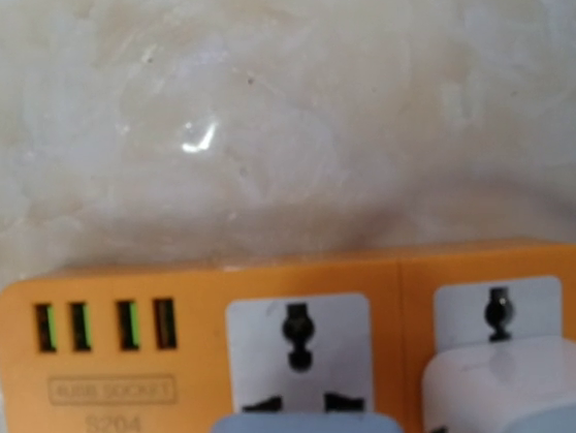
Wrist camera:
[request] How far off is point 544,103 from whoever took this picture in centimeters?
[reply] ~15.4 centimetres
[request] What's the straight distance from point 360,315 over to point 179,65 in centimeters?
[reply] ~9.1 centimetres
[request] Say the depth of point 146,316. [centimeters]
[reply] ~12.3 centimetres
